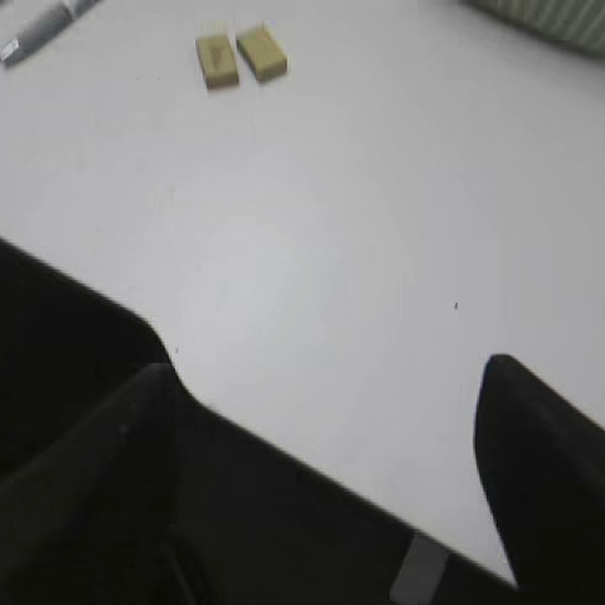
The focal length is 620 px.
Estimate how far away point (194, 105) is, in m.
0.398
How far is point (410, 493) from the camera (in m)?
0.316
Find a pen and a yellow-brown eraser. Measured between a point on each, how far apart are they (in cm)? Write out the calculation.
Pen: at (47, 28), depth ≈ 40.1 cm
Yellow-brown eraser: at (259, 49), depth ≈ 40.5 cm
Offset in the image plane ≈ 13.6 cm
Depth offset = 40.5 - 40.1 = 0.4 cm
Distance = √(offset in the image plane² + depth offset²) = √(13.6² + 0.4²) = 13.6 cm
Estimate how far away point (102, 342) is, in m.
1.126
